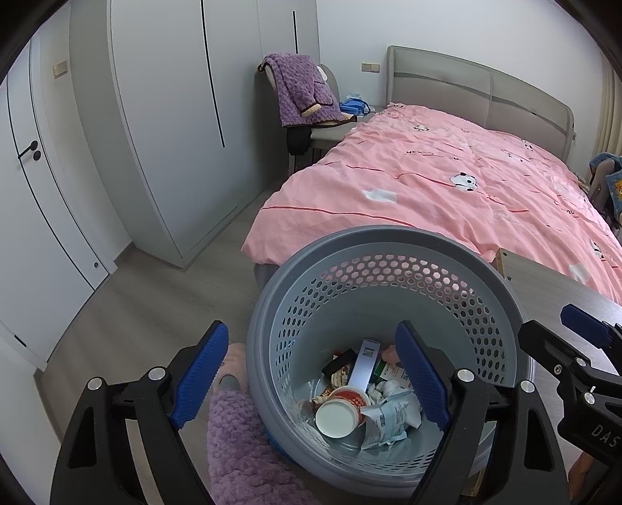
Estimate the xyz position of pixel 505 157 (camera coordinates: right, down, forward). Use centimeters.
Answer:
(94.2, -48.1, 82.6)

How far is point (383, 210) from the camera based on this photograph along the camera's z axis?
1.499 feet

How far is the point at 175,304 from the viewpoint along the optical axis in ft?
3.283

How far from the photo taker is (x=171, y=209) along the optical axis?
0.989 meters

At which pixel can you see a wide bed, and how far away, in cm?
(468, 187), 53.5 cm

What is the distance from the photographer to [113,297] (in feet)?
3.384

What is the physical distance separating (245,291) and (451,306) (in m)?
0.922

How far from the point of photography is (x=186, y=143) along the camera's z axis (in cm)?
94.6

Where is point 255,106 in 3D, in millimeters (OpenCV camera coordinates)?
(-344, -921, 1291)

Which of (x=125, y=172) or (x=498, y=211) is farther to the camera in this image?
(x=125, y=172)

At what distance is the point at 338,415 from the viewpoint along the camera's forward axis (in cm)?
24.8

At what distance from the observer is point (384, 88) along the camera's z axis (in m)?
1.810

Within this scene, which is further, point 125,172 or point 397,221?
point 125,172

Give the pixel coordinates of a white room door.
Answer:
[35, 218]

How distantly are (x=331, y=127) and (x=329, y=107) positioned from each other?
0.128 meters

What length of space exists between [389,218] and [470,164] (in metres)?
0.534

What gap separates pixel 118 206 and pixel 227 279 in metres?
0.824

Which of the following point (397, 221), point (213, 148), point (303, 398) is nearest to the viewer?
point (303, 398)

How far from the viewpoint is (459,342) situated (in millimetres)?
254
